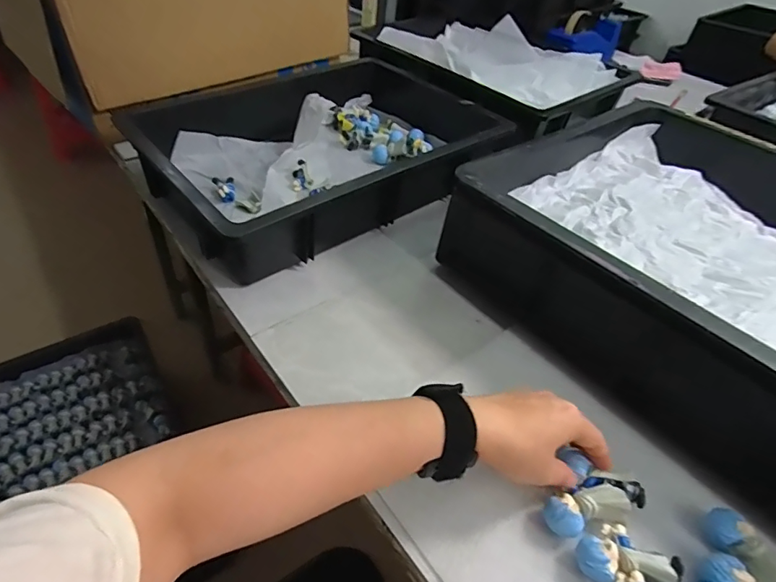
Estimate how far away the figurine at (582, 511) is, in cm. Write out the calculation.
Opposite edges: (545, 522), (632, 503)
Real size ≈ 6.5 cm
Size in the image = √((632 - 545)² + (522 - 503)²) = 89 px
Focal length ≈ 470 px
Distance from the camera = focal length × real size / size in the image = 470 × 6.5 / 89 = 34.3 cm
